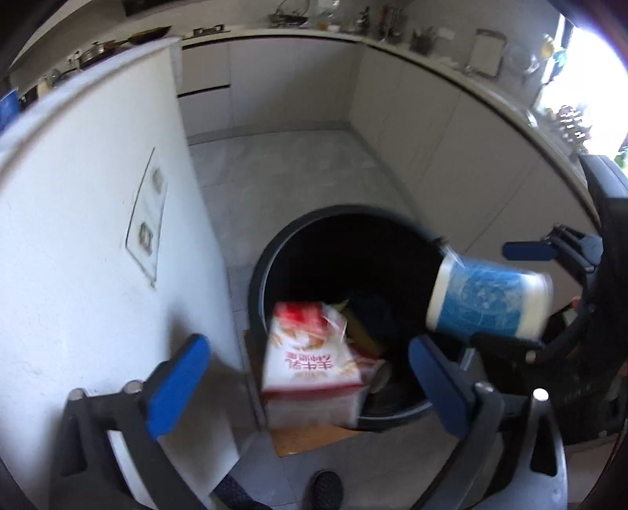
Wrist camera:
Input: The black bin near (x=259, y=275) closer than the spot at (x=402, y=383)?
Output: yes
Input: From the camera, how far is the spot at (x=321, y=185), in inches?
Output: roughly 50.6 inches
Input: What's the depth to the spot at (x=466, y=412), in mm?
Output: roughly 53 millimeters
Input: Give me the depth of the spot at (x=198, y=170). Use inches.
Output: roughly 50.7 inches
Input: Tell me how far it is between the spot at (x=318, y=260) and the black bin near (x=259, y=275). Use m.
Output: roughly 0.123 meters
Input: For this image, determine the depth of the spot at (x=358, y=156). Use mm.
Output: roughly 1489 millimeters
